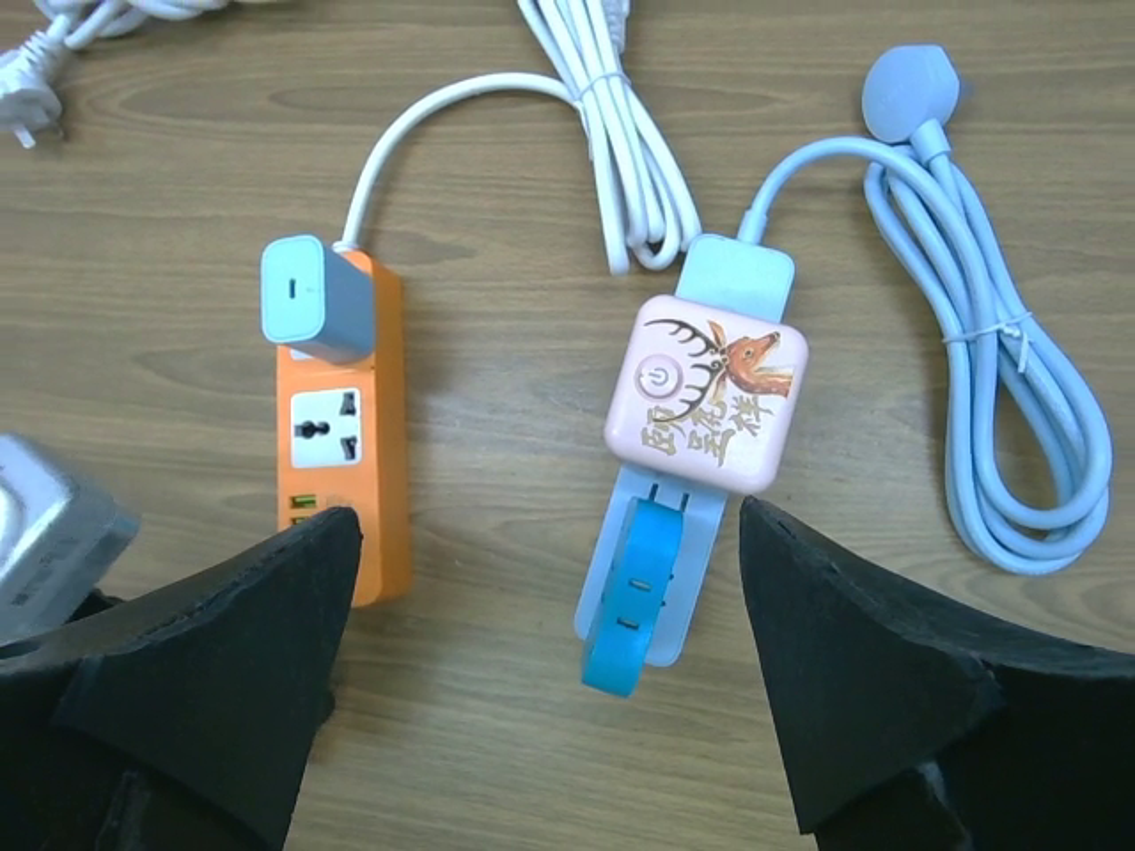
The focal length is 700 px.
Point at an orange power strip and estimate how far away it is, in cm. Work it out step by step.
Location: (373, 486)
Opposite edges: (277, 431), (405, 428)
Size in the image = sqrt((405 - 277)^2 + (431 - 428)^2) = 128 px
Actual size ≈ 5.6 cm
Distance = focal length * actual size / size in the image = 700 * 5.6 / 128 = 30.6 cm
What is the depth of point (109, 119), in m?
0.391
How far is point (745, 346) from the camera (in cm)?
22.2
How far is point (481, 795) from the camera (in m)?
0.306
